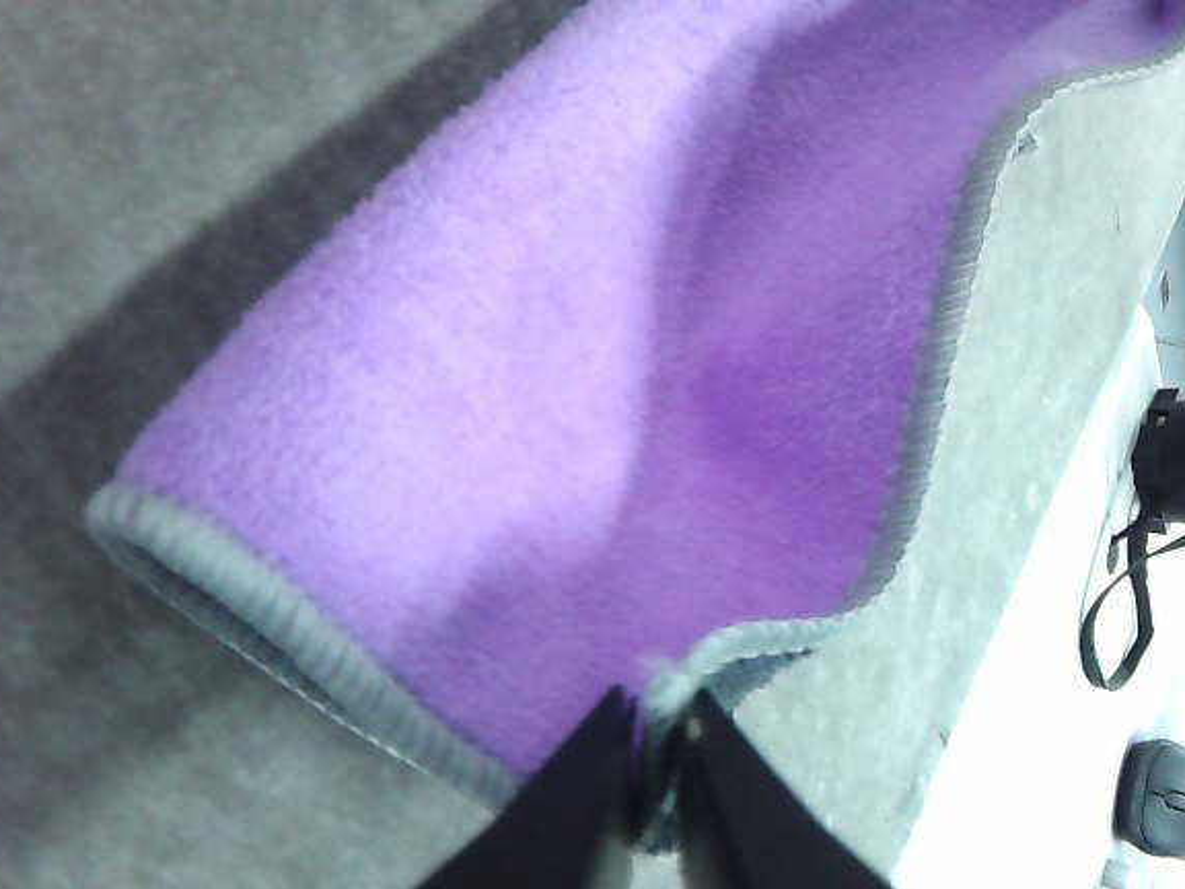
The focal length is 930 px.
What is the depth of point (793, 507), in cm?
16.4
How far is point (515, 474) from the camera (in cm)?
14.8
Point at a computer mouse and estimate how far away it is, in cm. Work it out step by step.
Pixel: (1169, 791)
Edges: (1157, 855), (1184, 747)
Size in pixels = √((1184 - 1157)² + (855 - 747)²) = 111 px
True size ≈ 5.5 cm
Distance from the camera = focal length × true size / size in pixels = 930 × 5.5 / 111 = 46.1 cm
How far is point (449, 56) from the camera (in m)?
0.149
